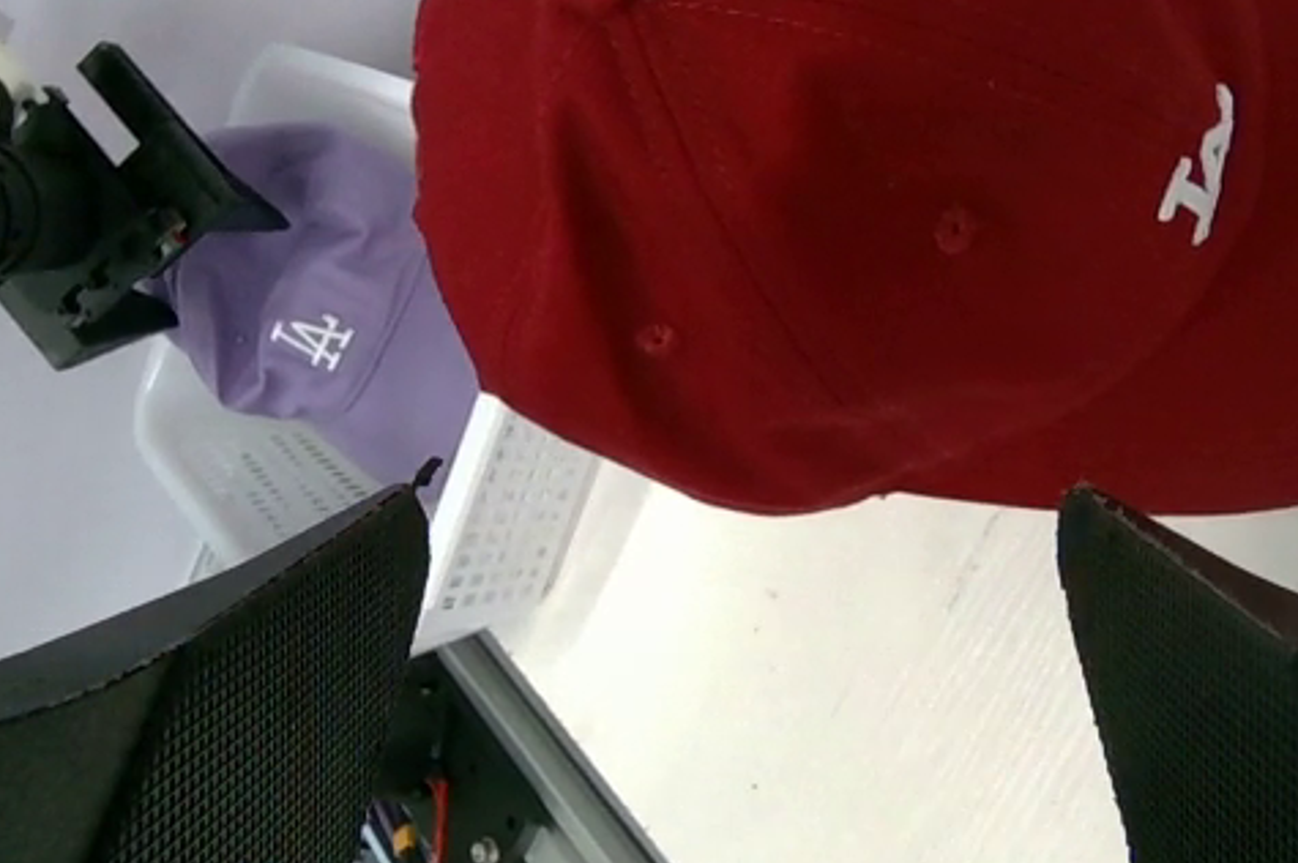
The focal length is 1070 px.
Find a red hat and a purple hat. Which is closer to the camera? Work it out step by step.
Red hat: pixel (916, 116), depth: about 16.7 cm
Purple hat: pixel (315, 326), depth: about 57.8 cm
Compare the depths: 16.7 < 57.8
Closer: red hat
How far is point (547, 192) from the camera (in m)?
0.179
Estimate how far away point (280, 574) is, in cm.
10.6
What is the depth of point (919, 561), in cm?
41.7
